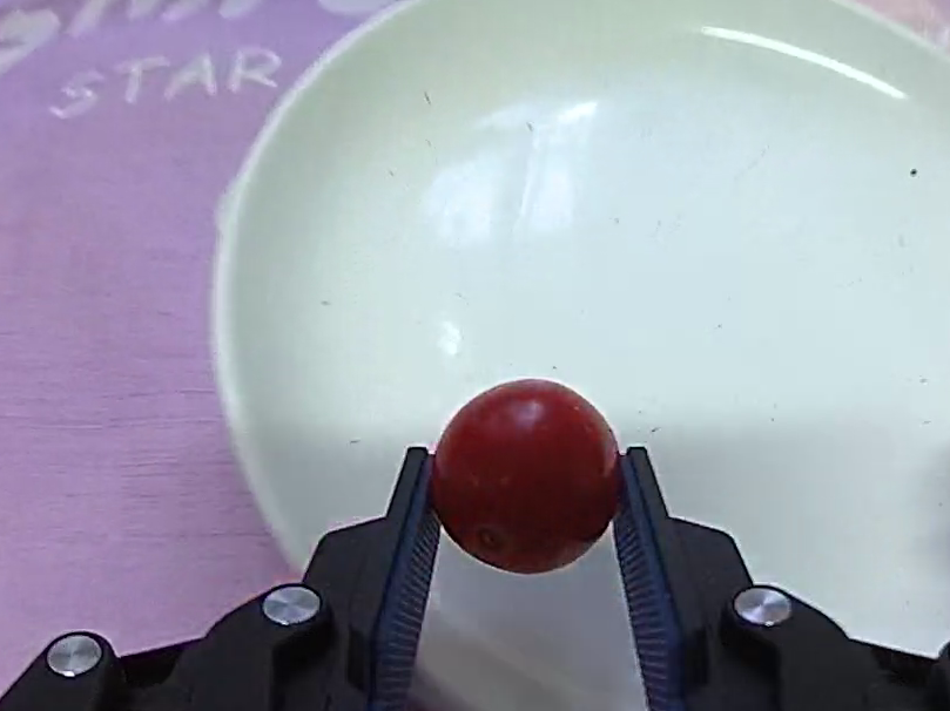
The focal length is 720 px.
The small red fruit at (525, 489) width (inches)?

1.2 in

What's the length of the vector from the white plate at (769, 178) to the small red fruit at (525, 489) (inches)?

5.7 in

